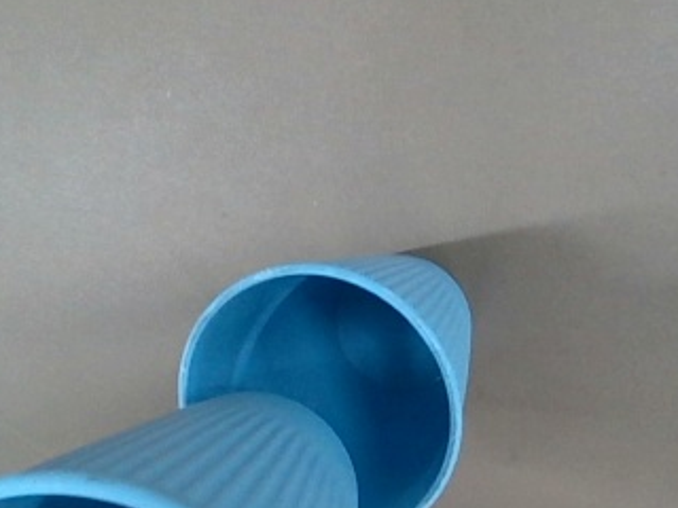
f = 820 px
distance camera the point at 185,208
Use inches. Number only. 13.4
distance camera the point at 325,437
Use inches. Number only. 8.1
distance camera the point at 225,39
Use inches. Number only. 12.7
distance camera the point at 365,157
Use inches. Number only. 12.4
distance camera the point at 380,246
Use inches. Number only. 12.5
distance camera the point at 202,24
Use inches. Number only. 12.8
